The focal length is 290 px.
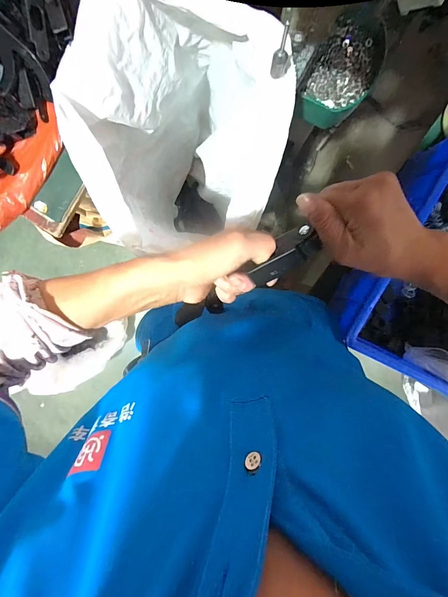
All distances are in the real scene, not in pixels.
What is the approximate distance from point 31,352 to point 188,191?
98.4 centimetres

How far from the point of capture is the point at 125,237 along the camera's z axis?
0.415 meters

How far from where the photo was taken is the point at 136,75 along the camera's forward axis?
0.433 metres

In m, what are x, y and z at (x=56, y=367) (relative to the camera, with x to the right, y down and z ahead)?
(-0.612, 0.252, 1.068)

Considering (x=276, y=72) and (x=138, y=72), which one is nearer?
(x=276, y=72)

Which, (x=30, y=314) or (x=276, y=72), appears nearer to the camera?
(x=30, y=314)

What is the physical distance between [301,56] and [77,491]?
0.448m

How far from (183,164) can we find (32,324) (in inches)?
32.82

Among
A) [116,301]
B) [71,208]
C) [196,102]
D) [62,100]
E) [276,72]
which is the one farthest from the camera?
[196,102]

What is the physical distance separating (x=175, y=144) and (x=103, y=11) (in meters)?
0.437

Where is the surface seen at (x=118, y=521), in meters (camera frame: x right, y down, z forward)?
(-0.051, 0.108, 0.141)

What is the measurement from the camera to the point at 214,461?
162 mm

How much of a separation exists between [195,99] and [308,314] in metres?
0.589

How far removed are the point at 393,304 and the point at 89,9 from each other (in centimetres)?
59.6

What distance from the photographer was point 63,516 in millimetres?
153

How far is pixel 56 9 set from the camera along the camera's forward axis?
39.9 centimetres

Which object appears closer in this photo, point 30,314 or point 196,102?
point 30,314

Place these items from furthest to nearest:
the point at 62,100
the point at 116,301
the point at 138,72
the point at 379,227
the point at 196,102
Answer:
the point at 196,102 > the point at 138,72 > the point at 62,100 > the point at 116,301 > the point at 379,227

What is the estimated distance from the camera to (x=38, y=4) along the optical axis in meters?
0.384

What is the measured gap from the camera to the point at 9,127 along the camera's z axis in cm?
44.8

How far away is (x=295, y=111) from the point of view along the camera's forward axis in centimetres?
41.5

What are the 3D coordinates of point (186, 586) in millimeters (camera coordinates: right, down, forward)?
(-14, 109, 111)

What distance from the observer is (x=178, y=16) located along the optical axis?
43.5cm
